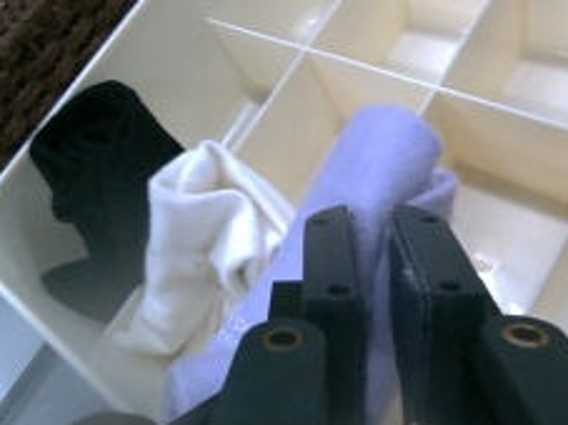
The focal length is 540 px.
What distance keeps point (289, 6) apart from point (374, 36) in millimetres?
55

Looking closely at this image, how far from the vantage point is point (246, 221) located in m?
0.159

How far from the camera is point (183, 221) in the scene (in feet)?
0.512

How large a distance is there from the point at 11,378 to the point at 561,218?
251 mm

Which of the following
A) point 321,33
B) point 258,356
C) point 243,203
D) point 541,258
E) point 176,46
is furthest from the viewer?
point 176,46

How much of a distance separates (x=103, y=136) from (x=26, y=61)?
0.300 ft

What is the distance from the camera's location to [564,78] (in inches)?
8.10

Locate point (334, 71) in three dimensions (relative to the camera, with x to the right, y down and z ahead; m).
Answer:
(0.020, -0.054, 0.208)

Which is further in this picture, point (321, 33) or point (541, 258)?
point (321, 33)

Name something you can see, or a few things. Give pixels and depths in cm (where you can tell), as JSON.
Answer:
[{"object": "lavender roll", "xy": [381, 156]}, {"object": "black roll", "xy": [98, 166], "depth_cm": 19.0}, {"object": "white roll", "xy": [206, 231], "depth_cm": 16.4}]

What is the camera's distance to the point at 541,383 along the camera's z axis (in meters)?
0.057

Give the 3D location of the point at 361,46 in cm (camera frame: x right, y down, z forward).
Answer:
(3.4, -7.1, 23.2)

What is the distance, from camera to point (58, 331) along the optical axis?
0.164m

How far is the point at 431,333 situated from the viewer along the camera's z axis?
0.242 feet

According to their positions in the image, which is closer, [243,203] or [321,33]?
[243,203]

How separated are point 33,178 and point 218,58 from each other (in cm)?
9.5

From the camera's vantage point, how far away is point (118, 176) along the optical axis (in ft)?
0.566

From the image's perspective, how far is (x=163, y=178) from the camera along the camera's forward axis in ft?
0.513
